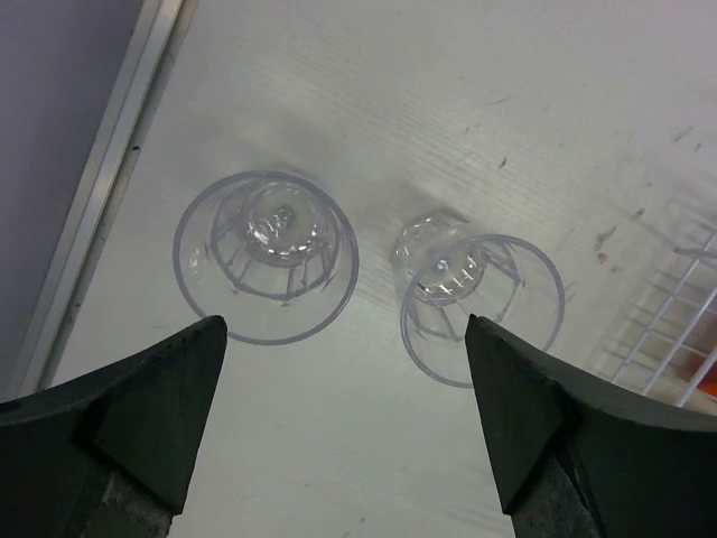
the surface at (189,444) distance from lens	12 centimeters
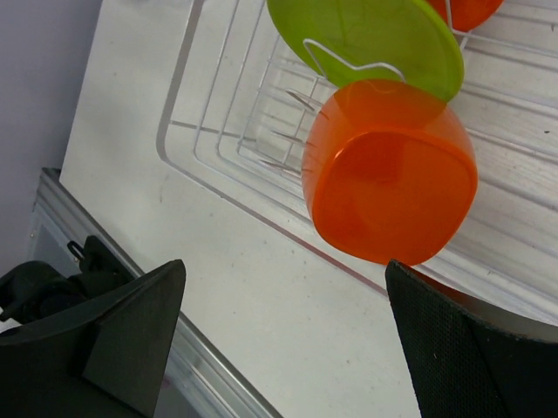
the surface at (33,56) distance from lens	53 centimeters
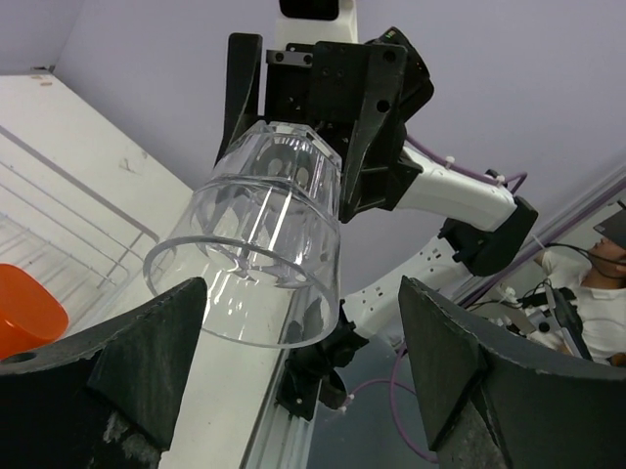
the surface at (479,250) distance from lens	52 centimeters
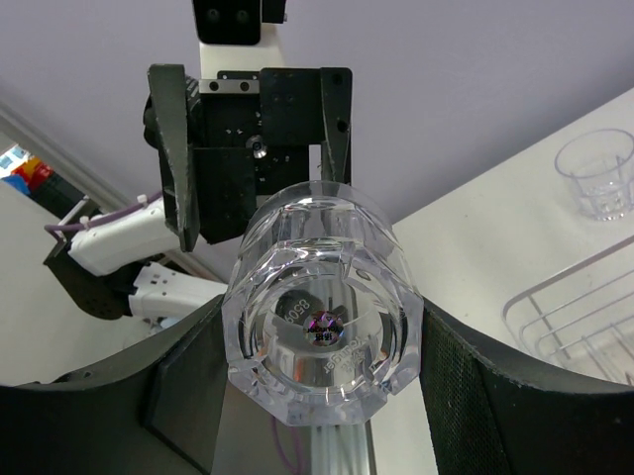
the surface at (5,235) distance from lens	218 centimeters
